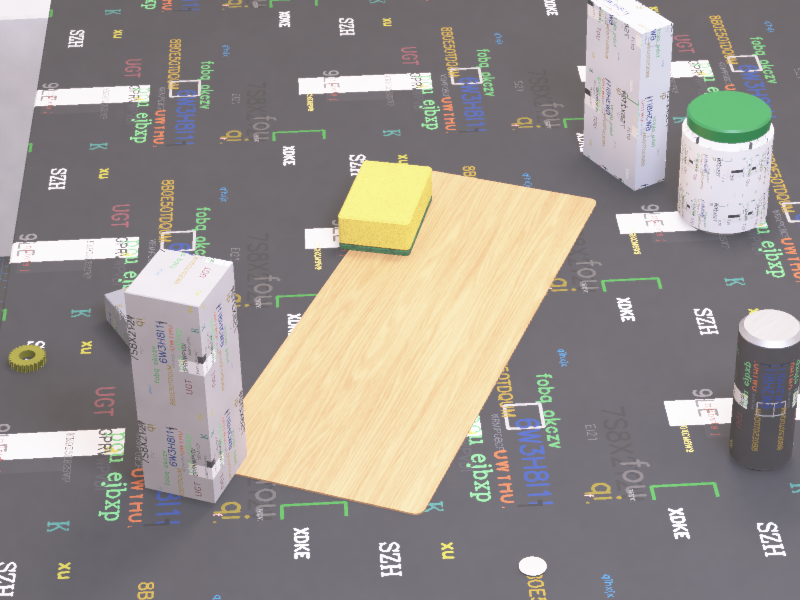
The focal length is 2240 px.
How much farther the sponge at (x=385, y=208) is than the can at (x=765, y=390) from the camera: 0.33 m.
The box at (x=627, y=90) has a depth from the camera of 2.20 m.
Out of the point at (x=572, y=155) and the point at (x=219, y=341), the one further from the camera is the point at (x=572, y=155).
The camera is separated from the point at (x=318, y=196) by 2.25 m.
